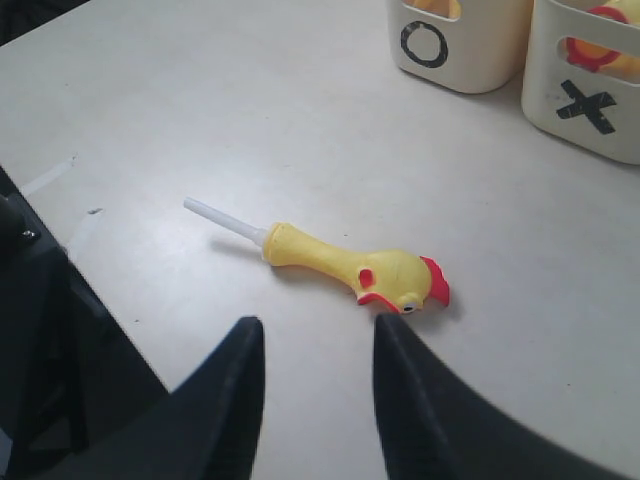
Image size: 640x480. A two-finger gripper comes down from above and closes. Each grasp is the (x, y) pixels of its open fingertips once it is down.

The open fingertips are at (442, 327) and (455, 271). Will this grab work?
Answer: No

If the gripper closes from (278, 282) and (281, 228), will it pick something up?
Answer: Yes

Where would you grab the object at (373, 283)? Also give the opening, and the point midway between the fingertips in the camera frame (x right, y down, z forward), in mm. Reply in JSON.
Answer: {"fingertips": [[289, 281], [313, 234]], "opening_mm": 55, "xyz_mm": [-15, 35, 451]}

